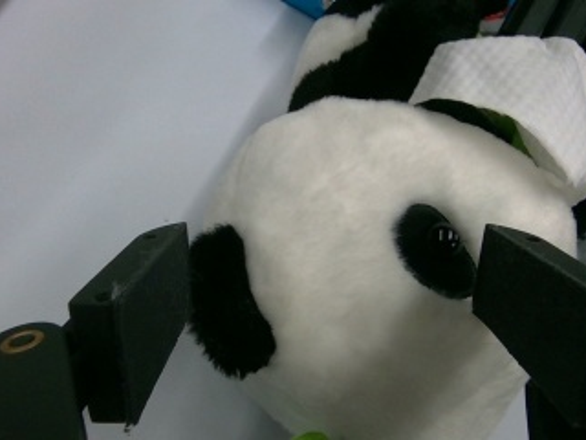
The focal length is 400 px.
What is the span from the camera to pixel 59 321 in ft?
0.552

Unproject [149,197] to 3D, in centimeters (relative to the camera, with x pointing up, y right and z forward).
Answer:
(1.2, -7.6, 21.2)

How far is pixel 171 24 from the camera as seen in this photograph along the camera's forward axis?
0.293 meters

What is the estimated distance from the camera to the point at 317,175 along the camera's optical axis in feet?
0.379

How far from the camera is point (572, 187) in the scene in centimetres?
11.8

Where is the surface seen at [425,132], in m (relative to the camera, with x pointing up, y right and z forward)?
(0.026, 0.040, 0.118)

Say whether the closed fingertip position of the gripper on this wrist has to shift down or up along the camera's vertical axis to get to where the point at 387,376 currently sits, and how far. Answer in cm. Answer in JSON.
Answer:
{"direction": "down", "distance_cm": 3.8}

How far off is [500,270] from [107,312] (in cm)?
7.7

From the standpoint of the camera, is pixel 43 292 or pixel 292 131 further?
pixel 43 292

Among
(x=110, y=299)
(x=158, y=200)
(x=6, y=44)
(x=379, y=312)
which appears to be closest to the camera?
(x=110, y=299)

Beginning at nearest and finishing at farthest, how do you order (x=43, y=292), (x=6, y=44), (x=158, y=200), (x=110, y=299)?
(x=110, y=299), (x=43, y=292), (x=158, y=200), (x=6, y=44)

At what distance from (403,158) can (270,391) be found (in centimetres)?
8.4

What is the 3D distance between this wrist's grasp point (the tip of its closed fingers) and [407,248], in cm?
2.2

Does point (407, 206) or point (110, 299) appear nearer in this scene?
point (110, 299)

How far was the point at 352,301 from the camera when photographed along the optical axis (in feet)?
0.372

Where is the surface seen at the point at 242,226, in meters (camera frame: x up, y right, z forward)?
(-0.002, -0.015, 0.118)

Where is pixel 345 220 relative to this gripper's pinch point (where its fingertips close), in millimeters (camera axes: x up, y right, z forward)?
(7, 4, 0)

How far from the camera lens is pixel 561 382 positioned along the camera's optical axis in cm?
6.6

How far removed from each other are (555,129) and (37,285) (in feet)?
0.673

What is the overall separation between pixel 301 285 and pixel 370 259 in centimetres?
2.1

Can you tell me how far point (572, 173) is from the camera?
11.4 centimetres

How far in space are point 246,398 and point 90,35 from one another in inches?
9.78

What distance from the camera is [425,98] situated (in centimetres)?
12.6

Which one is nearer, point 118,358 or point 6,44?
point 118,358

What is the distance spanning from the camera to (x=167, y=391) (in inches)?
6.49

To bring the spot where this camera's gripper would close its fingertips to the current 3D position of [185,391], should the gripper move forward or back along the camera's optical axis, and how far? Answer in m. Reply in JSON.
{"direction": "forward", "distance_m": 0.053}

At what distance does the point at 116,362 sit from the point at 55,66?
24.1cm
